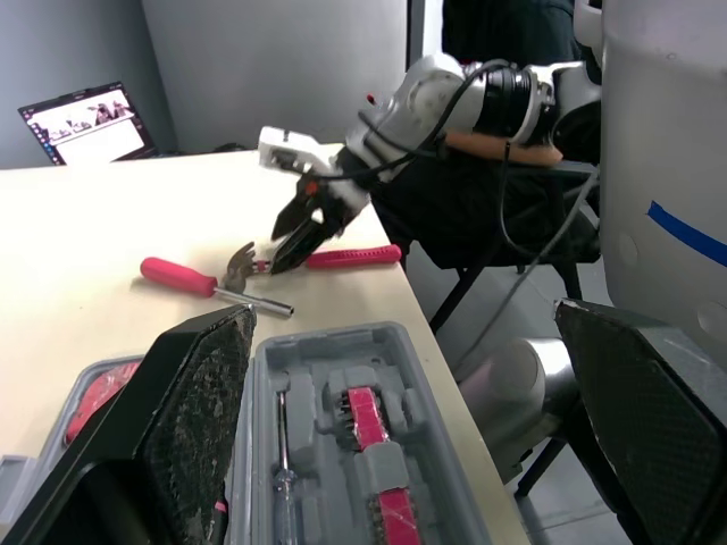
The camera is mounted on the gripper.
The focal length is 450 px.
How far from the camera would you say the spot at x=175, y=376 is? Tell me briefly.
Its depth is about 65 millimetres.
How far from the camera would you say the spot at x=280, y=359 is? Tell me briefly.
Its depth is about 330 millimetres.
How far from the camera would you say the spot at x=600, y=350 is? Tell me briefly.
Its depth is about 86 millimetres.
